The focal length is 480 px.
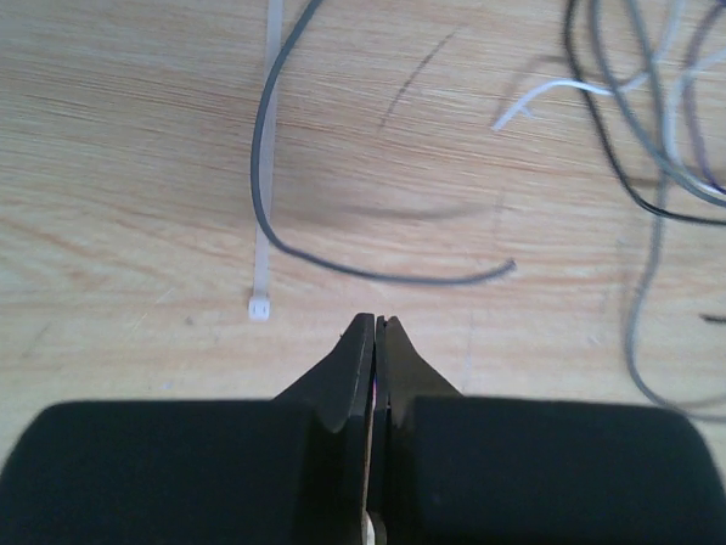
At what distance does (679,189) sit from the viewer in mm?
197

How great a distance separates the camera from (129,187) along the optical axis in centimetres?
16.4

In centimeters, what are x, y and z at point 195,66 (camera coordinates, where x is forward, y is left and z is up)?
(15.8, 5.6, 6.8)

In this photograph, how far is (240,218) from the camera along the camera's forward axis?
0.566ft

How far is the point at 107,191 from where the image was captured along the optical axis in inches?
6.43

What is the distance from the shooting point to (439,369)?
0.201 m

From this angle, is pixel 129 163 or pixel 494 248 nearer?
pixel 129 163

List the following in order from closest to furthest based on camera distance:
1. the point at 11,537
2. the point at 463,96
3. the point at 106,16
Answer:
the point at 11,537, the point at 106,16, the point at 463,96

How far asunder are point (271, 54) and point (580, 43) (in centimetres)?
11.4

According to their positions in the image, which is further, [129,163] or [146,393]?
[146,393]

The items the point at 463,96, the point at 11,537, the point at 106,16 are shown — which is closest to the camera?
the point at 11,537

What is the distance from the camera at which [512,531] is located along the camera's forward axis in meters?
0.029

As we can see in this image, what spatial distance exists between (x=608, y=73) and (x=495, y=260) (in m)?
0.083

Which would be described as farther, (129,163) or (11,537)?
(129,163)

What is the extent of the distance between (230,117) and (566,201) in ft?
0.435

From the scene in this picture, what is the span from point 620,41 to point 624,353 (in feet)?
0.432

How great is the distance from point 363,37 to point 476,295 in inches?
4.18

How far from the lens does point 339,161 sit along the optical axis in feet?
0.568

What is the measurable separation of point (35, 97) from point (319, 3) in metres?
0.097

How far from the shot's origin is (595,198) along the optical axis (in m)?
0.193

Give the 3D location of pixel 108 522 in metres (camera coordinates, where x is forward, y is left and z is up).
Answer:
(0.030, 0.016, -0.016)

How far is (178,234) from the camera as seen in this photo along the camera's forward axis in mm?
170

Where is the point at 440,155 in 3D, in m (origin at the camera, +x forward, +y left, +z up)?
(0.178, -0.029, 0.044)
